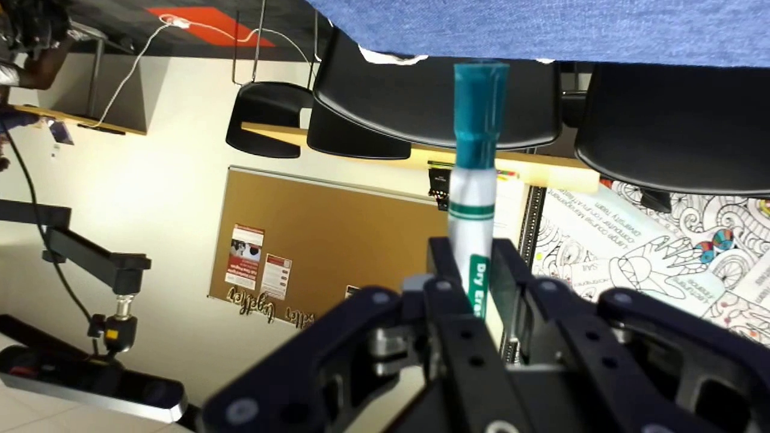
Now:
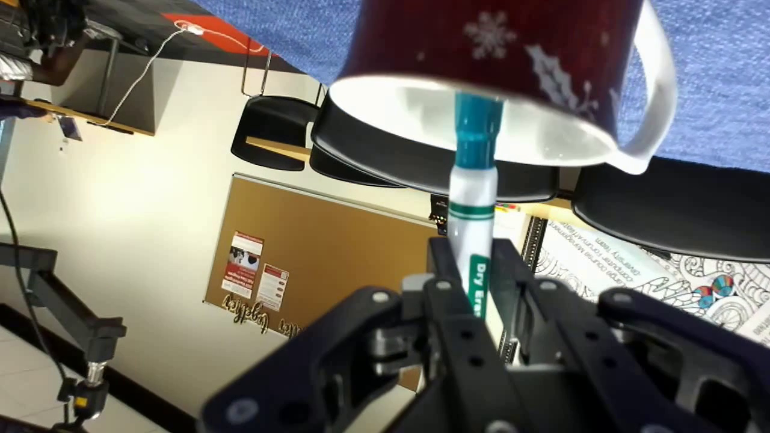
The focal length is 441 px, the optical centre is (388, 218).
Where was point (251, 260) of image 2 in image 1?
[253, 251]
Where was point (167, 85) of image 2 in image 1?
[156, 83]
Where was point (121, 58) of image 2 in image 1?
[107, 58]
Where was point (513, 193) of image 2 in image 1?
[515, 138]
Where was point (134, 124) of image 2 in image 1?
[125, 124]
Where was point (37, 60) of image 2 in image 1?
[22, 64]
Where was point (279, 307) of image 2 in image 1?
[284, 295]
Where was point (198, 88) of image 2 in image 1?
[187, 84]
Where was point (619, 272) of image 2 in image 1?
[620, 234]
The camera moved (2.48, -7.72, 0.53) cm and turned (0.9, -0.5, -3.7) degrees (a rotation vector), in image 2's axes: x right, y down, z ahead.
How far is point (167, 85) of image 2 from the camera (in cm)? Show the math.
Match in image 1: (156, 83)
Lens distortion: small
With the camera's turn undone = (156, 83) rotated by (-0.9, 0.5, 3.7) degrees = (171, 77)
Parallax in y = 77 - 85 = -8 px, too small to triangulate
Estimated depth ≈ 381.2 cm
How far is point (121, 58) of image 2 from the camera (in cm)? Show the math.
Match in image 1: (107, 58)
Lens distortion: small
With the camera's turn undone = (107, 58) rotated by (-0.9, 0.5, 3.7) degrees = (125, 49)
Parallax in y = 49 - 58 = -9 px, too small to triangulate
Estimated depth ≈ 399.2 cm
